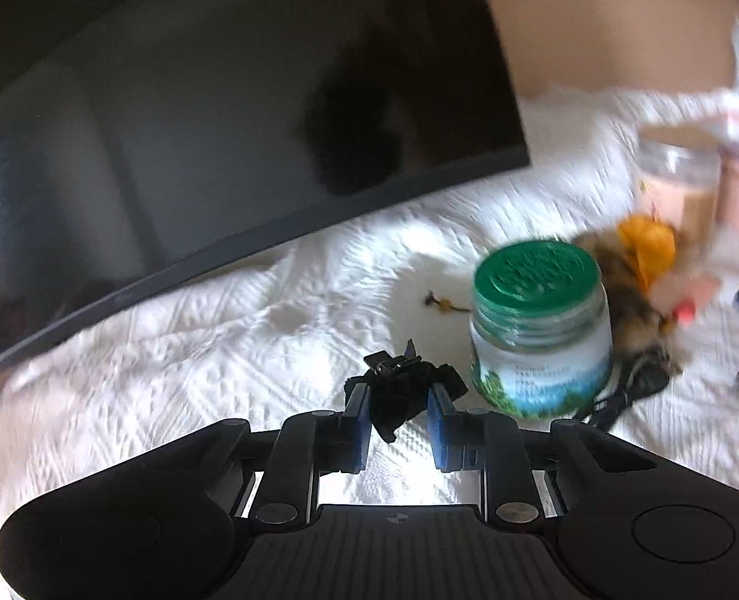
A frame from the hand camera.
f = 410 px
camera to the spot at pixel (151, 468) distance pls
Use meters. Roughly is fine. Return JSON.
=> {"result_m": 0.07}
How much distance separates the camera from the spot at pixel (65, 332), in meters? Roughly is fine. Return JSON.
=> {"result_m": 0.32}
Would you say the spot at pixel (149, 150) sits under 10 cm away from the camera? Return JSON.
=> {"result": false}
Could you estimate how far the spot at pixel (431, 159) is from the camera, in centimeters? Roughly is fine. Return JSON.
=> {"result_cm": 29}
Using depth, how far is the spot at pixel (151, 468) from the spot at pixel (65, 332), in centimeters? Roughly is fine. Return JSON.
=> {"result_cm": 36}
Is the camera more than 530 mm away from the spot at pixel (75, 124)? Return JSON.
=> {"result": false}
